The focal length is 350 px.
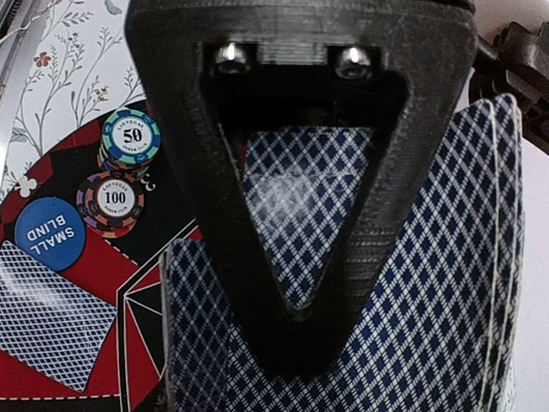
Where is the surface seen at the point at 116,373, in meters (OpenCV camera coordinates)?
(-0.102, 0.107, 0.193)

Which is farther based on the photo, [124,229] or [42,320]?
[124,229]

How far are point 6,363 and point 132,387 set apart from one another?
0.083 m

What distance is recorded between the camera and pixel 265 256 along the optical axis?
6.5 cm

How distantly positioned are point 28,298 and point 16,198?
6.5cm

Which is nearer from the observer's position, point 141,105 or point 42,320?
point 42,320

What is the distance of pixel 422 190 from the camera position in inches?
2.51

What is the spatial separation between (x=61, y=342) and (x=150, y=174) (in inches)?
5.26

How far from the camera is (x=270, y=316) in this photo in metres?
0.066

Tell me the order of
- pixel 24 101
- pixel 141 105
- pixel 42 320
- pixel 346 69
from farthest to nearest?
pixel 141 105 > pixel 24 101 > pixel 42 320 > pixel 346 69

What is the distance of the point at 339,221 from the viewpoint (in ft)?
0.222

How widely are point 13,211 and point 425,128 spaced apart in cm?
23.3

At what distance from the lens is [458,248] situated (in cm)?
5.9

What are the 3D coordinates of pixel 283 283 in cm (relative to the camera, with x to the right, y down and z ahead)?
(0.2, 1.5, 6.9)

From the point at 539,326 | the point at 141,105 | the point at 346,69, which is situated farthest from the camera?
the point at 539,326

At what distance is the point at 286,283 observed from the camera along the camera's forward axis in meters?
0.069

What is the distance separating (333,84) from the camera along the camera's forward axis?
0.061 m

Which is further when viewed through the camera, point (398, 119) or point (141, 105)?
point (141, 105)

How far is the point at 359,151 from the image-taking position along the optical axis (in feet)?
0.224

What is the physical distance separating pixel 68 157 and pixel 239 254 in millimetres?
208

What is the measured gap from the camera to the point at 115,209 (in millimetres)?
217

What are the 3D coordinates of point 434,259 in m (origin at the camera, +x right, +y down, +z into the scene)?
(0.030, 0.010, 0.061)

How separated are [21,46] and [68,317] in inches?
8.84
